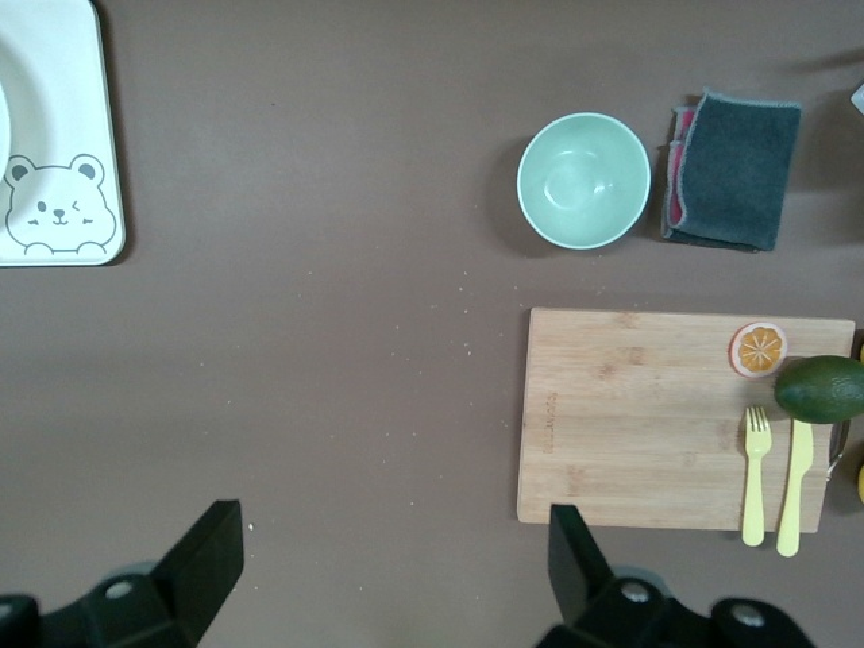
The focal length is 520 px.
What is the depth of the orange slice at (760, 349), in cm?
53.8
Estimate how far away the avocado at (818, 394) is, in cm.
49.7
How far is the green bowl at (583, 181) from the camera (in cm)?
46.6
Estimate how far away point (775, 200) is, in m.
0.506
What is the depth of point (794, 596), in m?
0.596
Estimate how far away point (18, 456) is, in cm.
58.6
